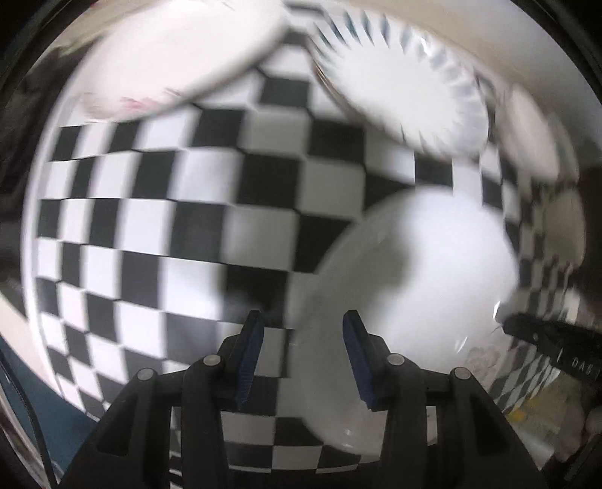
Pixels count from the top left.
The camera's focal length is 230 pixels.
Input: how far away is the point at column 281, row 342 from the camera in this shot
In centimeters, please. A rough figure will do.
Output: approx. 15 cm
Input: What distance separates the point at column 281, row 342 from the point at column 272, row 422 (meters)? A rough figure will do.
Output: approx. 0.08 m
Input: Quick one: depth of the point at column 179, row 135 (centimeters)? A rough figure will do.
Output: approx. 14 cm
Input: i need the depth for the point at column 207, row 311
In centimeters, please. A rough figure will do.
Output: approx. 15 cm
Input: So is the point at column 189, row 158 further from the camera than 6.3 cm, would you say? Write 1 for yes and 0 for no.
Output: 1
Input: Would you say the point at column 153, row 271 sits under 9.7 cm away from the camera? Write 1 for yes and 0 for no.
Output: 0
